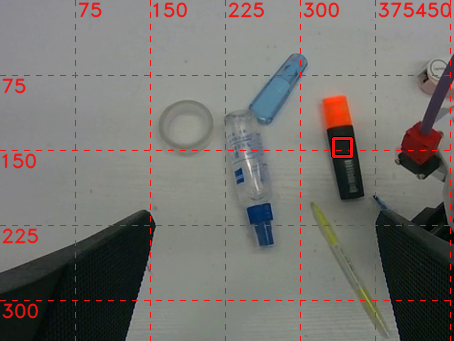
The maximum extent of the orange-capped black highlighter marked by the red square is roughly 4.1 inches.
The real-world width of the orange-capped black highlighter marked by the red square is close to 1.0 inches.
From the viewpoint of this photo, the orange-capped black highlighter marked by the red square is 14.5 inches away.
